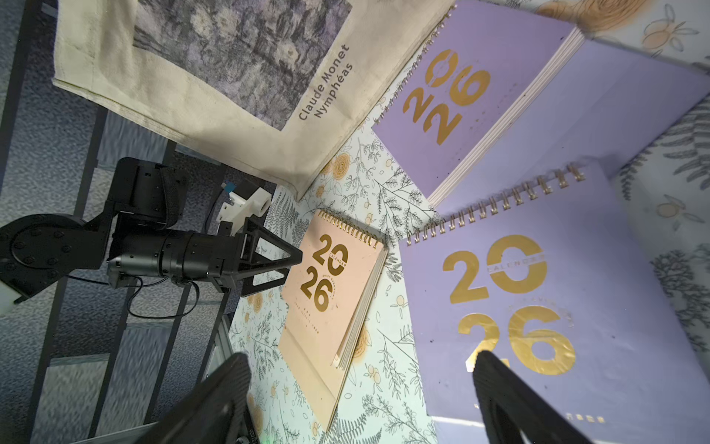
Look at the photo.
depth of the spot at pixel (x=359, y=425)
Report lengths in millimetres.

The spot at pixel (x=359, y=425) sits about 256 millimetres away.

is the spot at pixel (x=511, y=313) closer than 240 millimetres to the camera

Yes.

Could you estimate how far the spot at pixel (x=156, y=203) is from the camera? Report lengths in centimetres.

About 27.3 centimetres from the camera.

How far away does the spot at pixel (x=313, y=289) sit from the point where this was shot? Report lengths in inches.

About 13.0 inches from the camera.

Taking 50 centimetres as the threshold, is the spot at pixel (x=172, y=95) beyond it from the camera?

No.

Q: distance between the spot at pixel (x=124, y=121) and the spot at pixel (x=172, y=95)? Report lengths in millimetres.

Somewhere around 196 millimetres.

